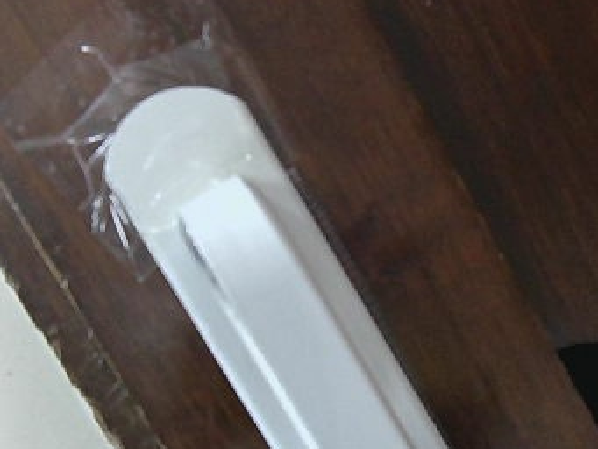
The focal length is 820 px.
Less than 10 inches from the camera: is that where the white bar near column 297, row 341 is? Yes
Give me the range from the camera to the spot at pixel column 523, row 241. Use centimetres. Approx. 18.4 centimetres
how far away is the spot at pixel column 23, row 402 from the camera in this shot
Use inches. Approx. 7.2 inches
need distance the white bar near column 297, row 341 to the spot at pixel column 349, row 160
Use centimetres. Approx. 5.5 centimetres
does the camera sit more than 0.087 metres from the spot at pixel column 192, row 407 Yes
